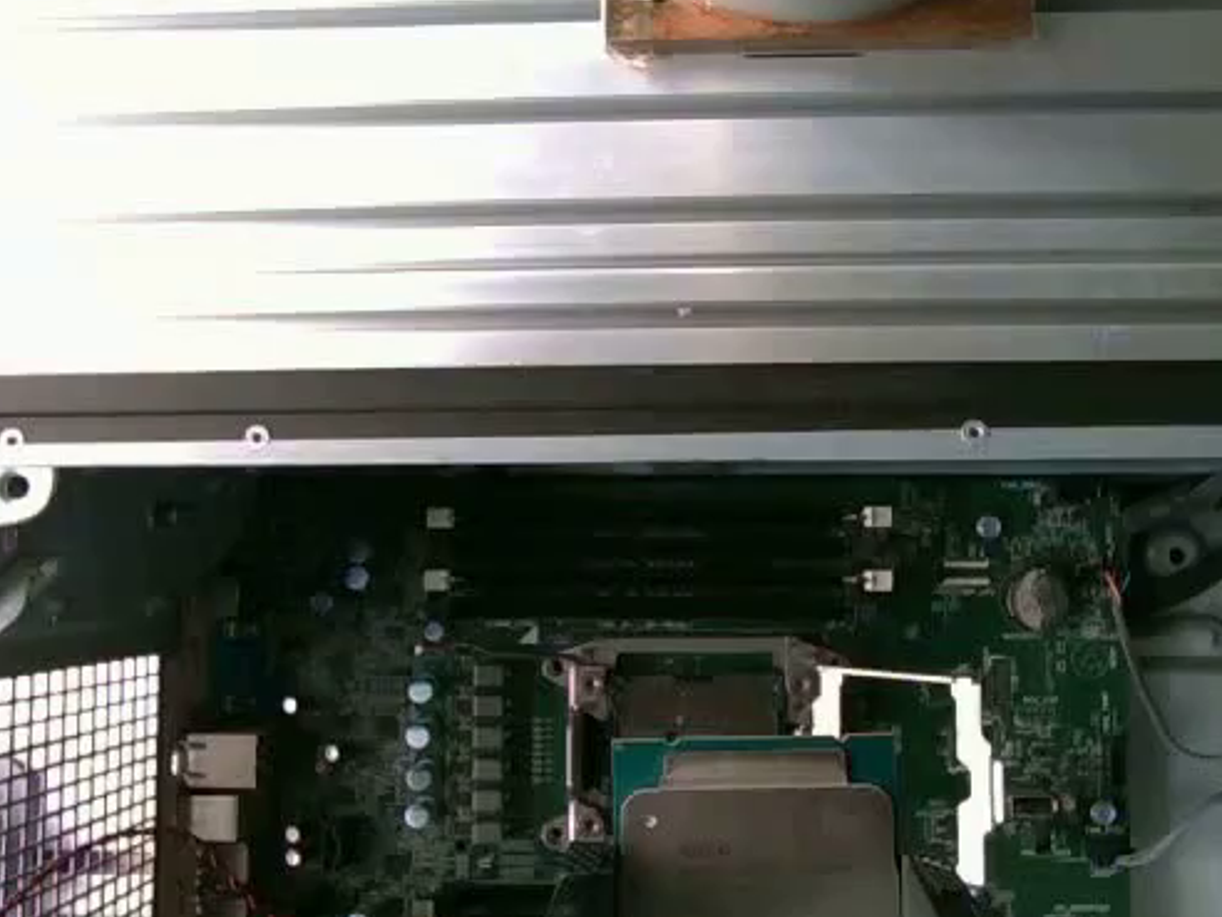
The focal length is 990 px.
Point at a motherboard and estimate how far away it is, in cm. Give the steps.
Position in the image: (440, 649)
Opposite edges: (211, 714), (1125, 731)
Span in pixels = √((1125 − 211)² + (731 − 714)²) = 914 px
Actual span ≈ 30.7 cm
Distance from the camera = focal length × actual span ÷ span in pixels = 990 × 30.7 ÷ 914 = 33.3 cm
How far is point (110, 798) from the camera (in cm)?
28.0
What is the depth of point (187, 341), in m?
0.381
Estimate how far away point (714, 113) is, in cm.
37.0
